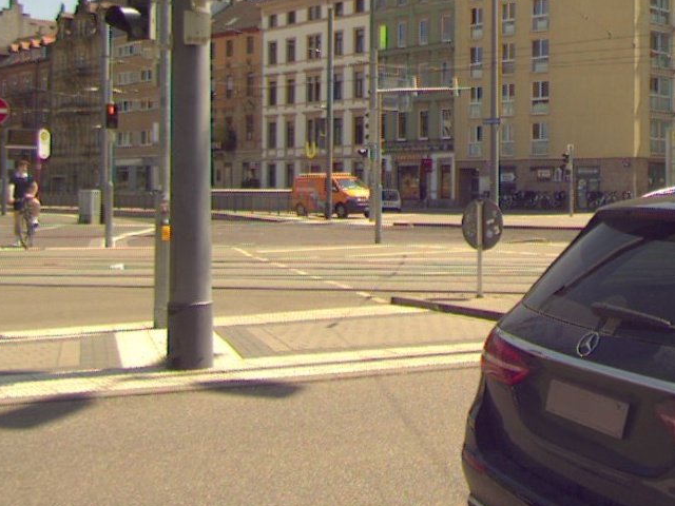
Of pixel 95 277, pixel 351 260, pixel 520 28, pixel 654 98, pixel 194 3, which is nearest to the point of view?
pixel 194 3

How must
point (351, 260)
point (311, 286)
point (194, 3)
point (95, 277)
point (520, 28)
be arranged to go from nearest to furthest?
1. point (194, 3)
2. point (311, 286)
3. point (95, 277)
4. point (351, 260)
5. point (520, 28)

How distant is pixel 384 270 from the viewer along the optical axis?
15.9 meters

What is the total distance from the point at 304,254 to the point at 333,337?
1046cm

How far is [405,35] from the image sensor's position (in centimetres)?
7756

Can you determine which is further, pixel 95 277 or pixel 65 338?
pixel 95 277

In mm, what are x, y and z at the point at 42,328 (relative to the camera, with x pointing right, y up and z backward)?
(-2742, -663, -10410)

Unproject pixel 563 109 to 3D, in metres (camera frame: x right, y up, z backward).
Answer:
(14.77, 8.99, -66.50)

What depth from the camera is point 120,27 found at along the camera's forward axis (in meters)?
7.77

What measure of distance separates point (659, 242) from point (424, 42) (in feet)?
247

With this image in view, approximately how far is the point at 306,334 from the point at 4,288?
608 cm

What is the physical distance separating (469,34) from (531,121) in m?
7.89

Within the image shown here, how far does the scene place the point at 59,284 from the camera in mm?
14295

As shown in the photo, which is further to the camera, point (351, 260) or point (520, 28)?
point (520, 28)

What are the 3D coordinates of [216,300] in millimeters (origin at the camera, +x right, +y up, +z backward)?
(-1355, -517, -12377)

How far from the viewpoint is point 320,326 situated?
390 inches

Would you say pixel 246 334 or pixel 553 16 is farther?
pixel 553 16

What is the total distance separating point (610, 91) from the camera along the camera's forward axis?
2500 inches

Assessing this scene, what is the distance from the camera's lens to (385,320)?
33.6ft

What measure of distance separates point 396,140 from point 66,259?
61.3 m

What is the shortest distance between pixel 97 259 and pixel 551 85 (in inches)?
2079

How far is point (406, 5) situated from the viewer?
77.4 metres

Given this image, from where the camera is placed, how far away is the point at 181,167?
7870mm
